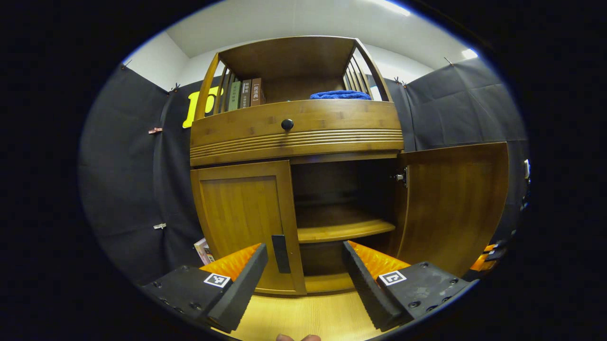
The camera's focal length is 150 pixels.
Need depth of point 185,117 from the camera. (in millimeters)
735 mm.
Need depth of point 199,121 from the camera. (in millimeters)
333 mm.
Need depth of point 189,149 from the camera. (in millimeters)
752 mm.
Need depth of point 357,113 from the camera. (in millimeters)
327 mm.
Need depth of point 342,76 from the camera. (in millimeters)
702 mm.
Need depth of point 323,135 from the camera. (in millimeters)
329 mm.
